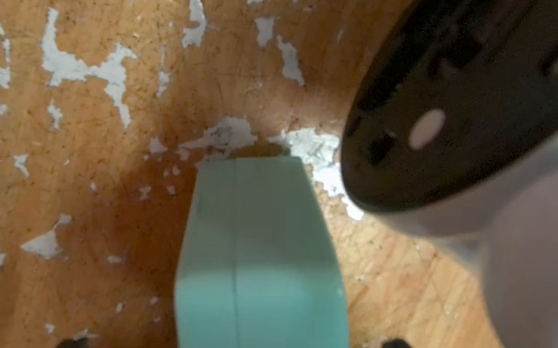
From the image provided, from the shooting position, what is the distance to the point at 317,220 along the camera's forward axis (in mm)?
101

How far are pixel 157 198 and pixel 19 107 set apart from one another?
0.04 m

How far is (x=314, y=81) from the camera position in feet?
0.44

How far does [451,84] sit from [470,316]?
112 mm

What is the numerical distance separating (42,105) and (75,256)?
43mm

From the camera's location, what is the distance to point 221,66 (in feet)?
0.41

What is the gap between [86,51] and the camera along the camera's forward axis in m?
0.12

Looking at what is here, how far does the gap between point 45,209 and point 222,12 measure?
0.239 ft

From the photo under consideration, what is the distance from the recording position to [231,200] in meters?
0.11

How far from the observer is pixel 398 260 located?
0.525 ft

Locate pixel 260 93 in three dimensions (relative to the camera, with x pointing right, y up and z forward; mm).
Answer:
(-6, 22, 131)

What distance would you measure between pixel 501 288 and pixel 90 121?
103mm

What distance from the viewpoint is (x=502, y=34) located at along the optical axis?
78 mm

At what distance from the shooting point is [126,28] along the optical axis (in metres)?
0.12

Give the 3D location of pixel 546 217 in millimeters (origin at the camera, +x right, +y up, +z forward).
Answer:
(29, -4, 57)

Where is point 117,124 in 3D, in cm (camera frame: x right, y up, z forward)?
(-4.6, 1.4, 12.5)

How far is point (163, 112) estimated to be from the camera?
0.416 ft

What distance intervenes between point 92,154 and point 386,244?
0.10m
